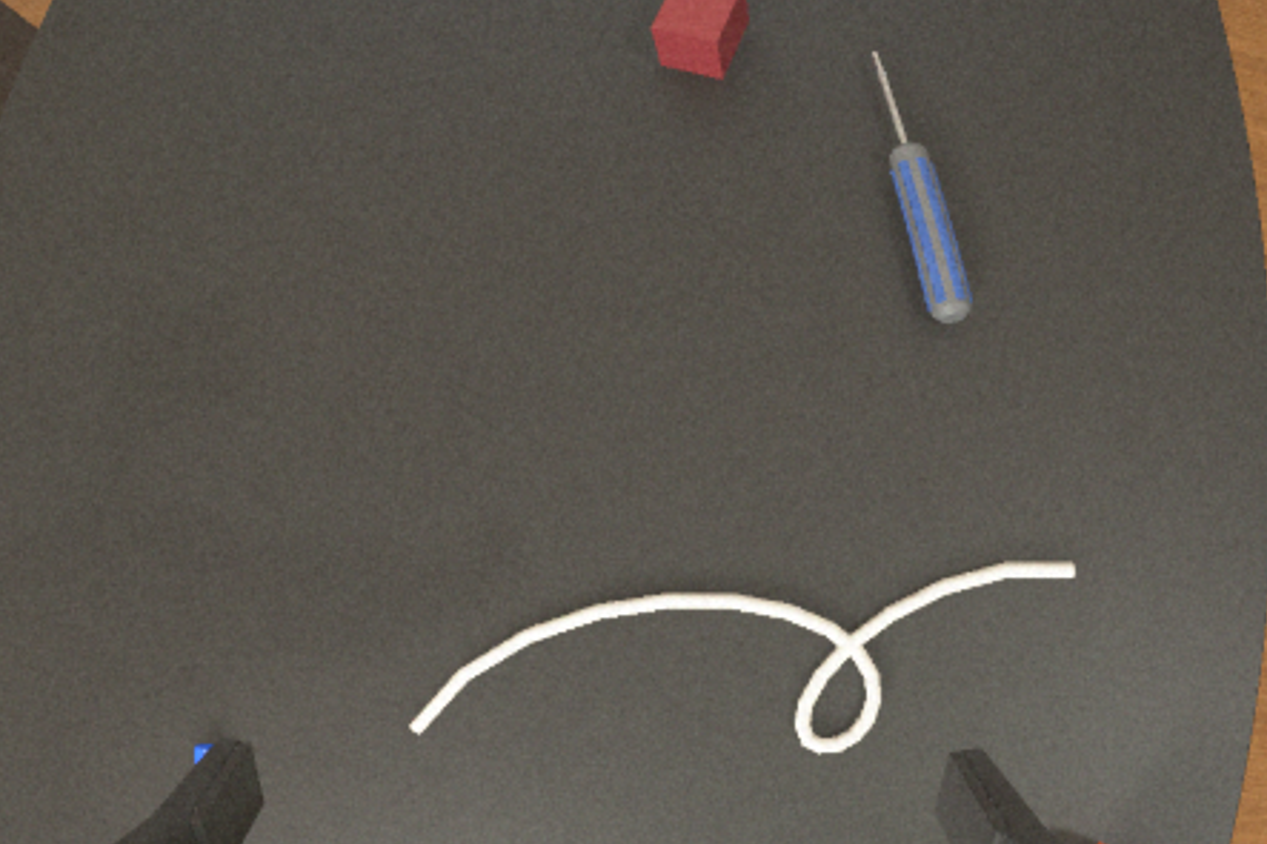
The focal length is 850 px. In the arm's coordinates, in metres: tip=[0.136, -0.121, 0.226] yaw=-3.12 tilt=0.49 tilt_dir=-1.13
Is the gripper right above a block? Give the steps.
Block: pixel (702, 24)
Going straight down, the gripper lands at: (712, 688)
Offset right in the picture ≈ 0.005 m
Offset up in the picture ≈ 0.279 m
Picture right, in the arm's axes = (cos(yaw), sin(yaw)) = (cos(-3.12), sin(-3.12)) = (-1.000, -0.022)
Picture up, in the arm's axes = (-sin(yaw), cos(yaw)) = (0.022, -1.000)
Move = offset right × picture right + offset up × picture up = 0.005 × (-1.000, -0.022) + 0.279 × (0.022, -1.000) = (0.001, -0.279) m
New position = tip + move = (0.136, -0.121) + (0.001, -0.279) = (0.137, -0.400) m
Length of the move = √(0.001² + (-0.279)²) = 0.279 m
Lined up (within 0.02 m)? 0.279 ≥ 0.02, so no
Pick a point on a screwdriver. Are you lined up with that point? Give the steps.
Screwdriver: pixel (928, 221)
Going straight down, the gripper lands at: (712, 688)
Offset right in the picture ≈ 0.091 m
Offset up in the picture ≈ 0.181 m
Picture right, in the arm's axes = (cos(yaw), sin(yaw)) = (cos(-3.12), sin(-3.12)) = (-1.000, -0.022)
Picture up, in the arm's axes = (-sin(yaw), cos(yaw)) = (0.022, -1.000)
Move = offset right × picture right + offset up × picture up = 0.091 × (-1.000, -0.022) + 0.181 × (0.022, -1.000) = (-0.087, -0.183) m
New position = tip + move = (0.136, -0.121) + (-0.087, -0.183) = (0.049, -0.304) m
Length of the move = √((-0.087)² + (-0.183)²) = 0.203 m
Lined up (within 0.02 m)? 0.203 ≥ 0.02, so no
